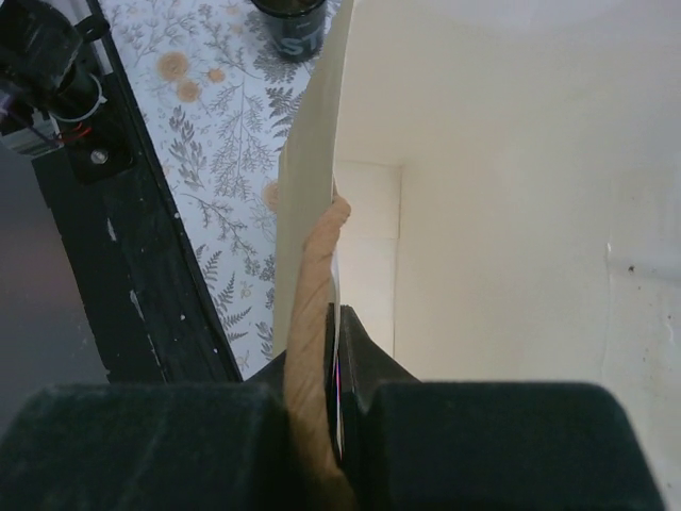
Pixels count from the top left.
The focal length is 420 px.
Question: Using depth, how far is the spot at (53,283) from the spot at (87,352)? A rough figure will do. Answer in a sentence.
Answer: That's roughly 9cm.

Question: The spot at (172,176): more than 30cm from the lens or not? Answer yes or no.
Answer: yes

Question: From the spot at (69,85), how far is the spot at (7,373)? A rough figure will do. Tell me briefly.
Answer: Roughly 31cm in a straight line.

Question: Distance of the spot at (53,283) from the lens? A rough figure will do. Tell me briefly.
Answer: Close to 46cm.

